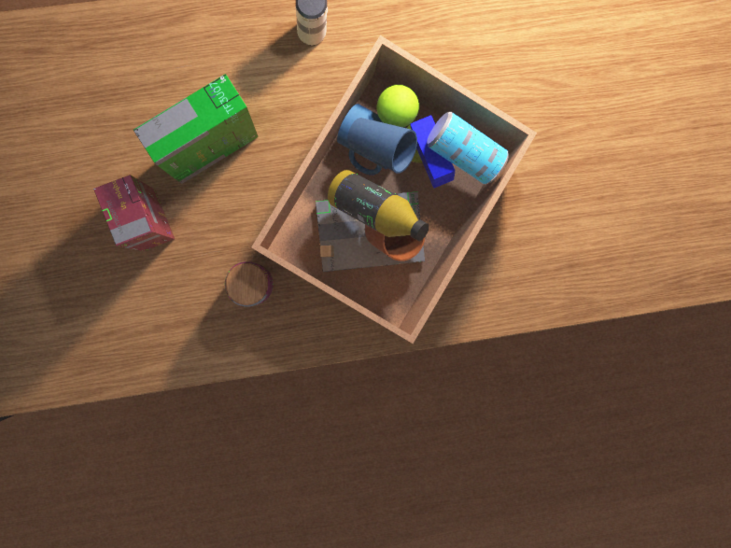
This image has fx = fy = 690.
[request] Measure the block at <429, 157> to the jar at <248, 284>, straight line. Use centimetres. Reply in plain English.
[reply] From the block at <429, 157> to the jar at <248, 284> it is 36.7 cm.
[request] Calculate the distance from the bottle at <375, 206> to the box at <198, 130>. Use centimetres. Reply in plain English.
[reply] The distance from the bottle at <375, 206> to the box at <198, 130> is 29.2 cm.
[request] Can you estimate how far the point at <166, 149> is from the point at <460, 191> (centimetres)? Reply in plain English.
[reply] Straight-line distance, the point at <460, 191> to the point at <166, 149>: 53.9 cm.
[request] Calculate the distance from the point at <270, 536> to the point at <436, 310>. Use centimetres. Reply in plain English.
[reply] A string stretched from the point at <270, 536> to the point at <436, 310> would measure 107.1 cm.
[request] Between the point at <270, 536> and the block at <429, 157>, which is further from where the shot was taken? Reply in plain English.
[reply] Of the two, the block at <429, 157> and the point at <270, 536>, the farther is the point at <270, 536>.
[request] At what distance from the camera does the point at <460, 191> appear (centimetres)? Reply in plain English.
[reply] The camera is separated from the point at <460, 191> by 128.6 cm.
[request] Estimate how far from the lens the bottle at <375, 206> is. Use centimetres. Reply in plain English.
[reply] The estimated depth of the bottle at <375, 206> from the camera is 106.3 cm.
